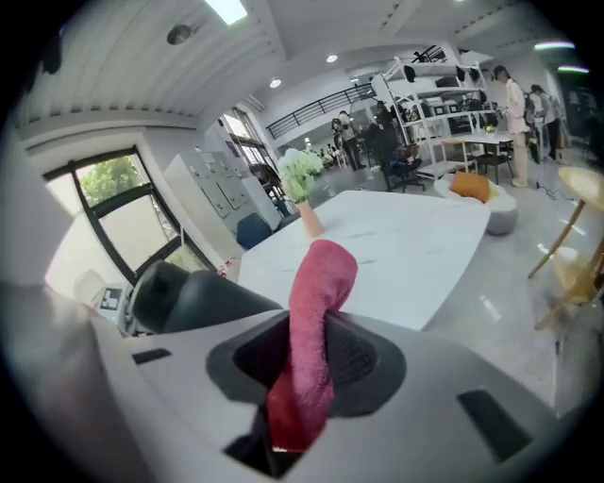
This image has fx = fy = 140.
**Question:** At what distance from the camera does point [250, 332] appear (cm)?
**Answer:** 6.6

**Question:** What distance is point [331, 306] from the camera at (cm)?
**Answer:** 9.8

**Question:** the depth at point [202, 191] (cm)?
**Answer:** 131.7

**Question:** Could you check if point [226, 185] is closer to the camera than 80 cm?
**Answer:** No

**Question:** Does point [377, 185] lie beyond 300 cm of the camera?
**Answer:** No

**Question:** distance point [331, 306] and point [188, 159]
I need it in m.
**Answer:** 1.998

